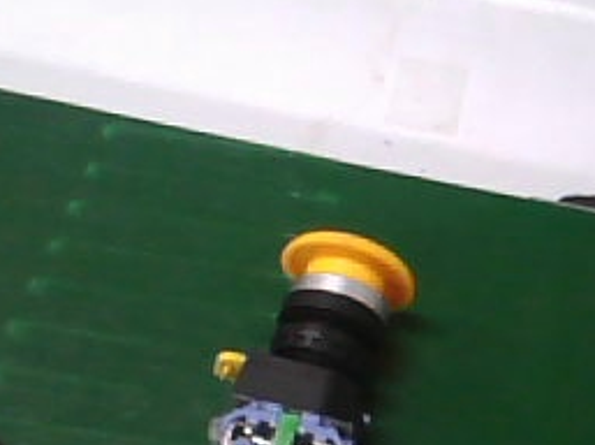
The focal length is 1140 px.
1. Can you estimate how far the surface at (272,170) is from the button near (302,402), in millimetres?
The distance is about 99 mm.
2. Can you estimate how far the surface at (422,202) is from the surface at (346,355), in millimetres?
The distance is about 76 mm.
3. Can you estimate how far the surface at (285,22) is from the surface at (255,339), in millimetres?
The distance is about 205 mm.
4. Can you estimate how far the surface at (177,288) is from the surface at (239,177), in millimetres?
The distance is about 44 mm.
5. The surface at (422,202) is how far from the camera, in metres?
That's 0.355 m.
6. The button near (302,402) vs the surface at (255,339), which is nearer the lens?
The button near (302,402) is closest.
